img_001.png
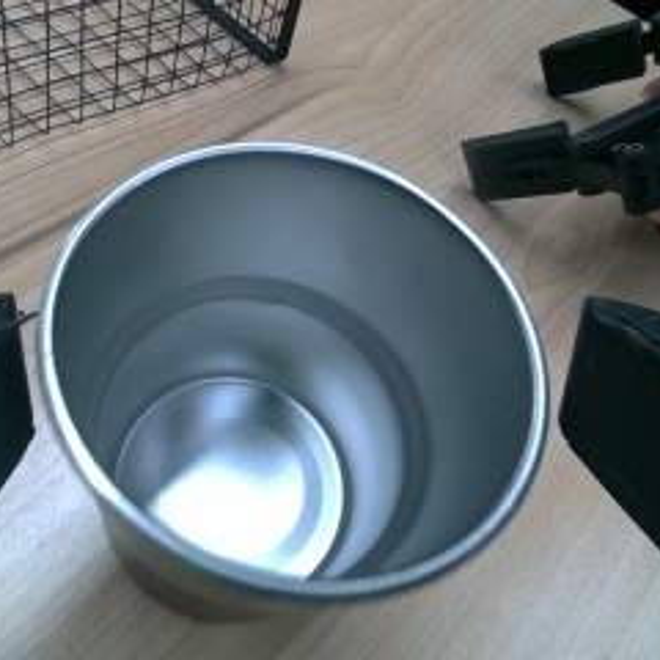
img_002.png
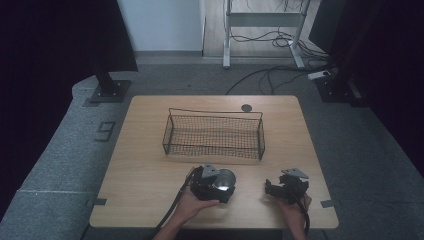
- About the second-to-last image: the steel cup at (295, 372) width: 6.9 centimetres
